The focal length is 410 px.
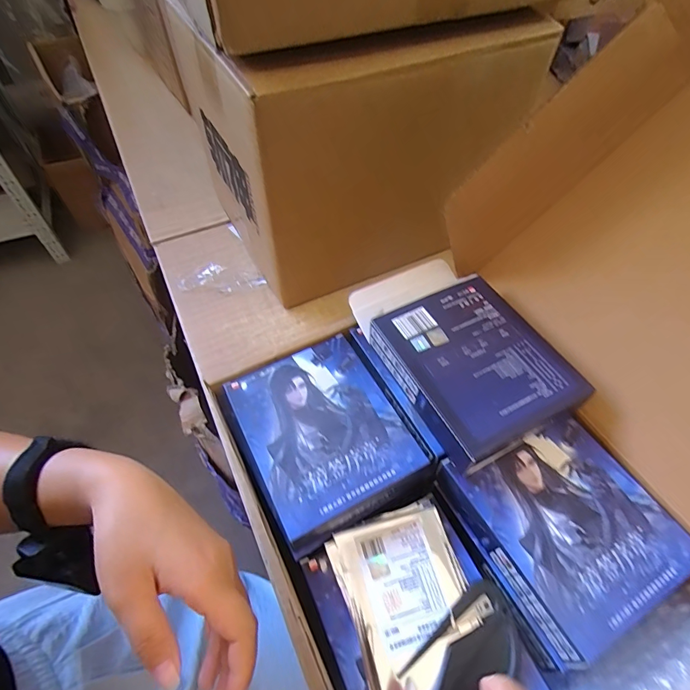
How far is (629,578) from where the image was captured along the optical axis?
0.228 m

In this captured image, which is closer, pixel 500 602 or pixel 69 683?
pixel 500 602

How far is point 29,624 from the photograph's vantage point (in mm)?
374

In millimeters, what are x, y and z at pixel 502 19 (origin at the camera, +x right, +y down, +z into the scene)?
(129, -267, 333)

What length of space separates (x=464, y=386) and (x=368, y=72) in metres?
0.241

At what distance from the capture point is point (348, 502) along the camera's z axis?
0.253 meters

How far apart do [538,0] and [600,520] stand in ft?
1.309

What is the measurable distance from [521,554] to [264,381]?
19.9 centimetres

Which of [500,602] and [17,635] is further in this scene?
[17,635]

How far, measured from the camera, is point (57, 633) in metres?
0.373

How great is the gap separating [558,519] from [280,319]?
1.071 feet

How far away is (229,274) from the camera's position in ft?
1.672

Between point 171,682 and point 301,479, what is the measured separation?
0.117 meters

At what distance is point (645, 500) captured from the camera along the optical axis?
0.829 feet

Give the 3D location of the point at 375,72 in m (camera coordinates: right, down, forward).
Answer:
(0.023, -0.204, 0.305)

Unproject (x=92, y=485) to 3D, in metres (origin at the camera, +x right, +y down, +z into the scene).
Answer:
(-0.151, 0.084, 0.244)

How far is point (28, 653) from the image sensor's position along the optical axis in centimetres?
34.7

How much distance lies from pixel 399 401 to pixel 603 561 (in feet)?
0.495

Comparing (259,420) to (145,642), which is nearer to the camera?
(145,642)

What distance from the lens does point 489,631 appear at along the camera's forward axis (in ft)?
0.765

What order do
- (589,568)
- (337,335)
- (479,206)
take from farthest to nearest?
(337,335), (479,206), (589,568)

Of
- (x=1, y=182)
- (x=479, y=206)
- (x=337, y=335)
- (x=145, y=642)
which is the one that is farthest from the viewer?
(x=1, y=182)

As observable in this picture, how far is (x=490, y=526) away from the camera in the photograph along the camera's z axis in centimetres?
24.5
